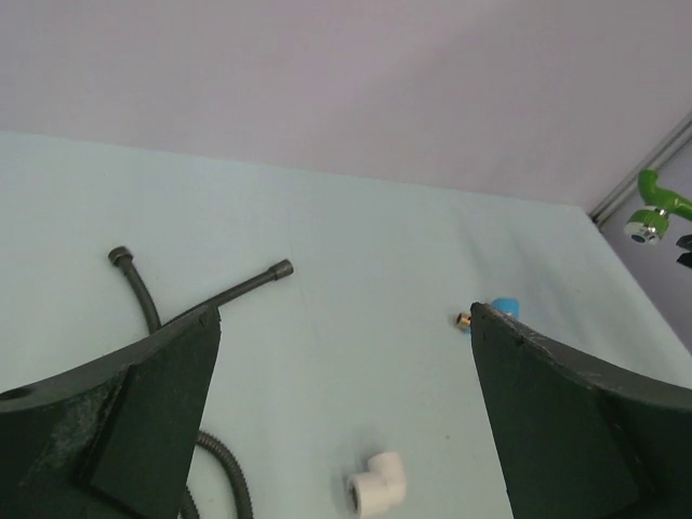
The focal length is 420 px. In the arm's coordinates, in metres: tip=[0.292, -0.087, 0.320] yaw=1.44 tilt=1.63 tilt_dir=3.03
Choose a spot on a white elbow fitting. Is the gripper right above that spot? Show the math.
White elbow fitting: pixel (378, 489)
Spot straight below the gripper: (242, 515)
Error right in the picture ≈ 0.116 m
Error up in the picture ≈ 0.021 m
Picture right, in the arm's axes = (cos(yaw), sin(yaw)) = (cos(1.44), sin(1.44)) = (0.130, 0.991)
Picture up, in the arm's axes = (-sin(yaw), cos(yaw)) = (-0.991, 0.130)
Move = error right × picture right + error up × picture up = 0.116 × (0.130, 0.991) + 0.021 × (-0.991, 0.130) = (-0.006, 0.118) m
New position = tip + move = (0.292, -0.087) + (-0.006, 0.118) = (0.286, 0.031) m
Distance to move = √((-0.006)² + 0.118²) = 0.118 m
Lined up (within 0.02 m)? 0.118 ≥ 0.02, so no
